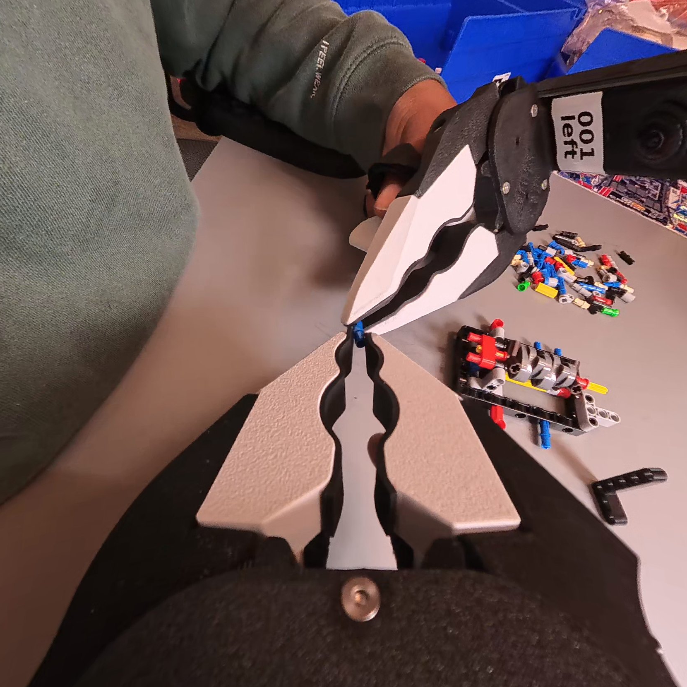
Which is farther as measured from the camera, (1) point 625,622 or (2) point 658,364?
(2) point 658,364

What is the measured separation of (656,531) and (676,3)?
2.442 ft

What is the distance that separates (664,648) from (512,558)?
187 millimetres

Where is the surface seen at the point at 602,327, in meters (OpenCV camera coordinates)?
(0.214, -0.012, 0.261)

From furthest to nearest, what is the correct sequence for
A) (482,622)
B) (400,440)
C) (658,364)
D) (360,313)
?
(658,364) > (360,313) > (400,440) > (482,622)

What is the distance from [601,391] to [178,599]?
241 millimetres

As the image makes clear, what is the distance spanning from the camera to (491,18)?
335 millimetres

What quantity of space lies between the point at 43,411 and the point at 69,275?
6.0cm

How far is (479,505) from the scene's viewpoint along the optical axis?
63 millimetres

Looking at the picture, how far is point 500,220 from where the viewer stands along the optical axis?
0.618ft

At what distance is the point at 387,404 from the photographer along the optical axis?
0.10m

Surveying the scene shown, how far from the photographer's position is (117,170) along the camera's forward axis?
179 millimetres

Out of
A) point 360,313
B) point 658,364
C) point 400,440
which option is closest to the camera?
point 400,440

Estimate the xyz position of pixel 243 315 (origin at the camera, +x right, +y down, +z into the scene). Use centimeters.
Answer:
(-6.4, -1.6, 22.4)

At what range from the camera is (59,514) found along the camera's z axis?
0.492 feet

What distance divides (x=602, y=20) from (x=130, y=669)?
0.74m

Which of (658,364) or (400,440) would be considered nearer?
(400,440)

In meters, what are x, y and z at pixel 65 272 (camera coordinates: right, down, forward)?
(-0.120, -0.030, 0.156)

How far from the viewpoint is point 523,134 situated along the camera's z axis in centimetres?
17.8

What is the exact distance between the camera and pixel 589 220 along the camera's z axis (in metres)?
0.35

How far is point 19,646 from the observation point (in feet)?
0.41

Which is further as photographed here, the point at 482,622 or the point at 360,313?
the point at 360,313

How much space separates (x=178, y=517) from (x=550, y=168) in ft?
0.81
